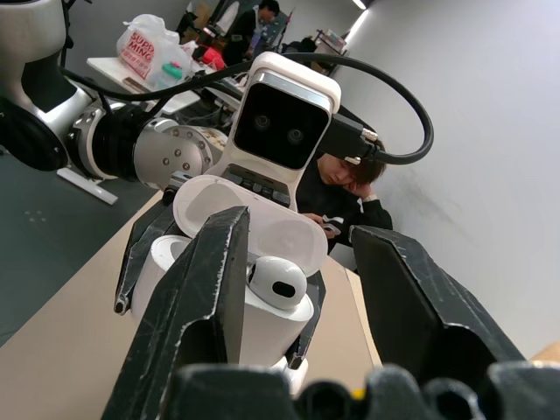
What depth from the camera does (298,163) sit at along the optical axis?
172 mm

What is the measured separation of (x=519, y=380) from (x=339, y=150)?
13.7 centimetres

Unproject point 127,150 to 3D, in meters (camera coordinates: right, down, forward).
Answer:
(-0.118, -0.047, 0.274)

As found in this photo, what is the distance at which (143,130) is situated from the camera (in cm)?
26.8

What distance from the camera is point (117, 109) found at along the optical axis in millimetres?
277

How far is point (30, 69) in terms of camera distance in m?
0.228

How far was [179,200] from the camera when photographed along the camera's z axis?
140mm

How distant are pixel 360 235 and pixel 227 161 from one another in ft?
0.348

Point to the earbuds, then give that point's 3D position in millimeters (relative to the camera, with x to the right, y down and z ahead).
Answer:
(276, 283), at (0, 22, 103)

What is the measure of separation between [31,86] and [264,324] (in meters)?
0.247

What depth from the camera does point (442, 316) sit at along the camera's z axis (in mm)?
61

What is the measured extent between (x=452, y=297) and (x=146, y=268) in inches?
3.30

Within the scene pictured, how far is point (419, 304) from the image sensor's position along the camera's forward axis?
64 millimetres

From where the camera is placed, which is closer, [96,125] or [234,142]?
[234,142]

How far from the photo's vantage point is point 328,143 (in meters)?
0.177

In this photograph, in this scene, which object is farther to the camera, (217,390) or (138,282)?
(138,282)

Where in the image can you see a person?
[346,187]

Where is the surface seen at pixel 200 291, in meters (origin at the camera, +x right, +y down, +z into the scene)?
(-0.013, 0.015, 0.061)

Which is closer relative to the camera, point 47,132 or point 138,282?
point 138,282
